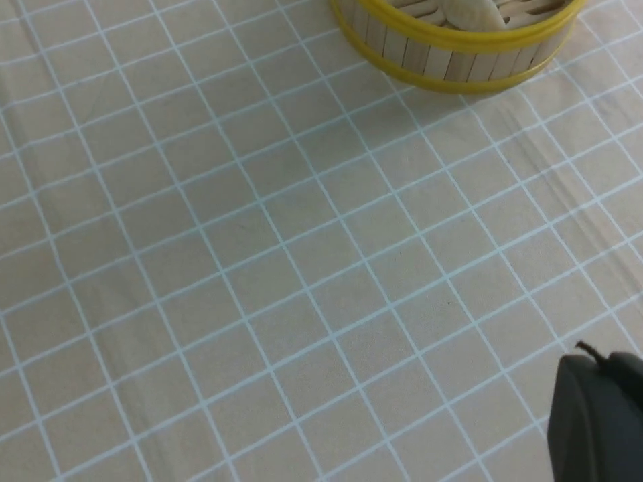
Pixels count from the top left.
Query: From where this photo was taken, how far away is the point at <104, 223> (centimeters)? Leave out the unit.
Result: 45.4
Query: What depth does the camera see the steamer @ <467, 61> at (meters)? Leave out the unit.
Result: 0.472
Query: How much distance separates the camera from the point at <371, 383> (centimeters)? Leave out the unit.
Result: 41.7
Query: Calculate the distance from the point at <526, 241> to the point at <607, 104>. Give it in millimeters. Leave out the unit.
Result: 162
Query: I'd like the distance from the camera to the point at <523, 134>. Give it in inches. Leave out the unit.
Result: 19.8
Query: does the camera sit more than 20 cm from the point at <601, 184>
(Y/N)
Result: Y
